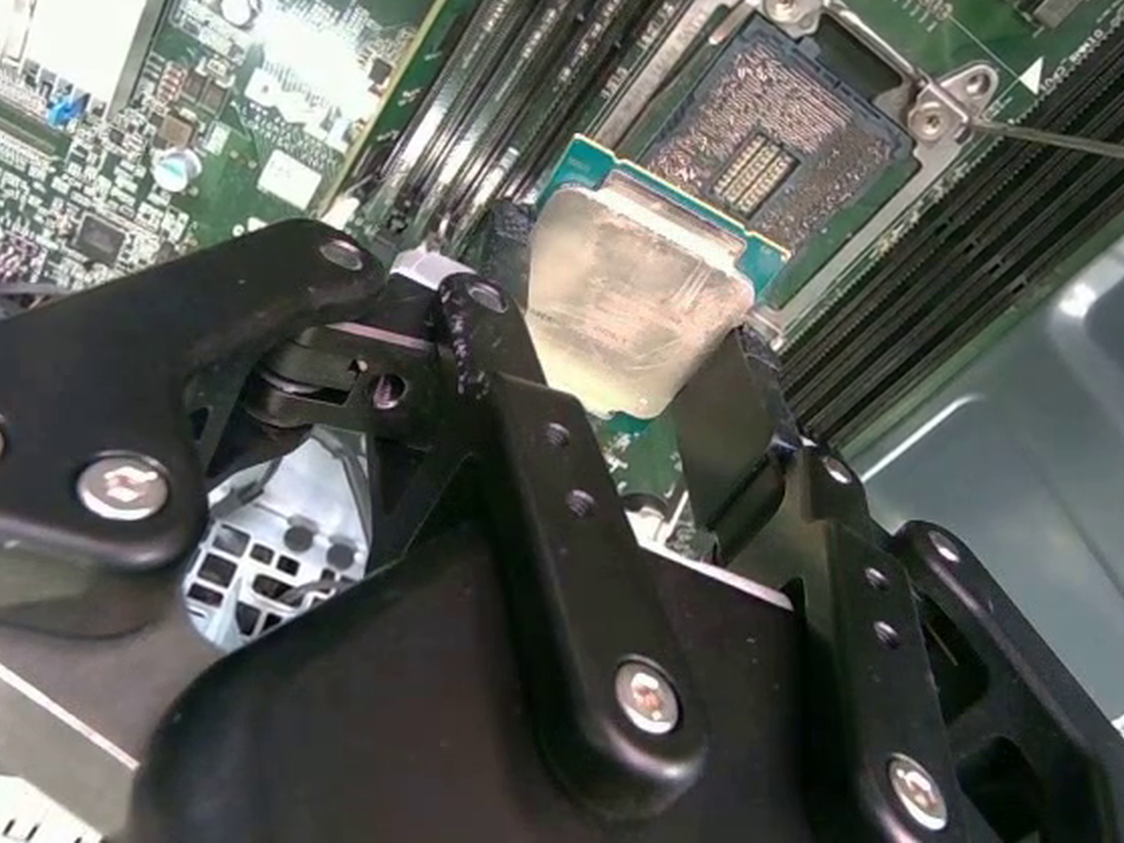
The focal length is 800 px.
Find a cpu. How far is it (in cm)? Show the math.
Location: (638, 279)
Edge pixels: (529, 238), (712, 344)
Size in the image = sqrt((712 - 529)^2 + (344 - 238)^2) = 211 px
Physical size ≈ 4.0 cm
Distance = focal length * physical size / size in the image = 800 * 4.0 / 211 = 15.2 cm
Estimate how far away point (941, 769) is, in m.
0.071
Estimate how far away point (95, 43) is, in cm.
17.6
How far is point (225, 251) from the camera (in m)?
0.093
